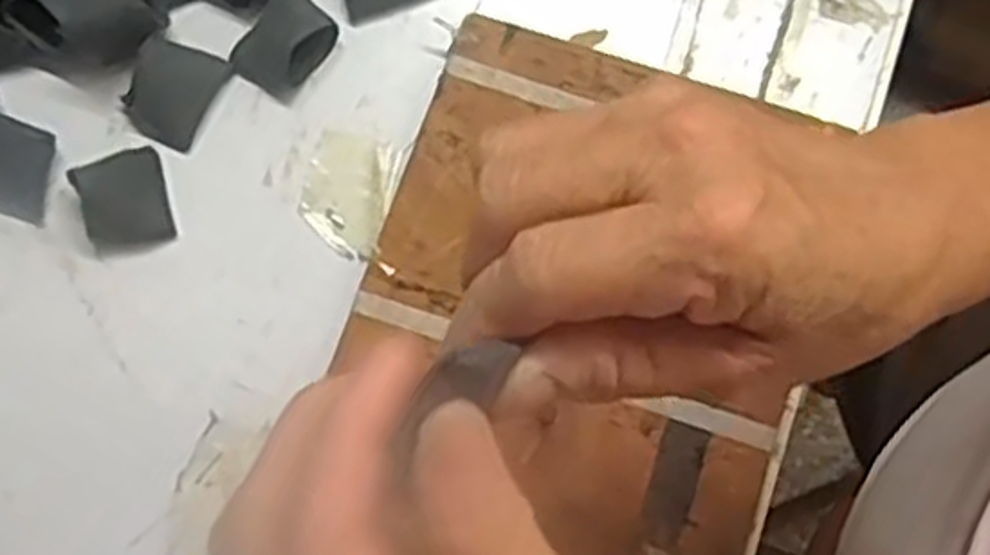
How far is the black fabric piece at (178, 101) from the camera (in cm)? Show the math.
Edge pixels: (196, 49), (150, 140)
Actual size ≈ 4.4 cm
Apparent size = sqrt((196 - 150)^2 + (140 - 49)^2) = 102 px
Focal length ≈ 1110 px
Depth = focal length * actual size / apparent size = 1110 * 4.4 / 102 = 47.9 cm
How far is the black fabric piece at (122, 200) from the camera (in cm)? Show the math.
Edge pixels: (110, 155), (141, 252)
Actual size ≈ 4.3 cm
Apparent size = sqrt((141 - 110)^2 + (252 - 155)^2) = 102 px
Depth = focal length * actual size / apparent size = 1110 * 4.3 / 102 = 46.8 cm
